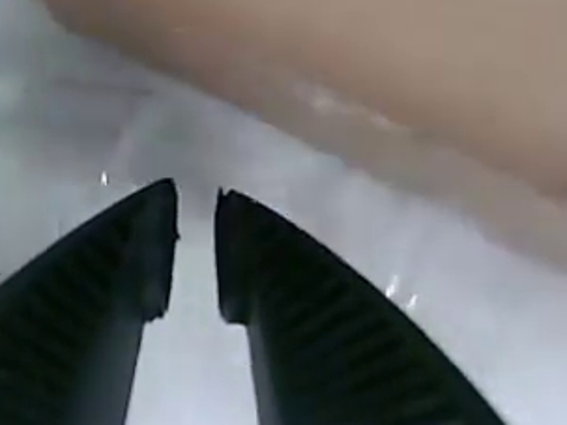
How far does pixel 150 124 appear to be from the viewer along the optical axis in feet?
0.585

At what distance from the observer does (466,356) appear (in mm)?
170

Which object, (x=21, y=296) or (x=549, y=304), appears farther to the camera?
(x=549, y=304)

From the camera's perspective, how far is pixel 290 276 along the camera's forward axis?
0.391 feet

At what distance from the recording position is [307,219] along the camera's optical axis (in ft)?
0.574

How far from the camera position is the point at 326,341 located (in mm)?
106

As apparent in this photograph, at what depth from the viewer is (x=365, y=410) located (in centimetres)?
9.4

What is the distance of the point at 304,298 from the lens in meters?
0.114

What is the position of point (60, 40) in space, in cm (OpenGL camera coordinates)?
(-4.9, 3.8, -18.2)

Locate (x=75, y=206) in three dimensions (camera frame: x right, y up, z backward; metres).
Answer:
(-0.043, 0.001, -0.175)

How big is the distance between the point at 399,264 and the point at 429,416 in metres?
0.082

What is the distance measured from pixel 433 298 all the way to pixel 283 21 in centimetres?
6.7

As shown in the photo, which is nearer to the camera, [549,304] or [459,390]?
[459,390]

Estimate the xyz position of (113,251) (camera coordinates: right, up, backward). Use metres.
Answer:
(-0.025, -0.006, -0.123)

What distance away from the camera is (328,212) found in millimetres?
175

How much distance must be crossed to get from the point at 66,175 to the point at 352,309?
87 millimetres

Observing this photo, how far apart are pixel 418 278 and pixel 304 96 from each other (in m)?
0.049

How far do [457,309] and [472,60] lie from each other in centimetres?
5.3

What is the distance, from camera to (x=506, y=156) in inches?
6.97

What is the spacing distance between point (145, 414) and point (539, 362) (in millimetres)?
77
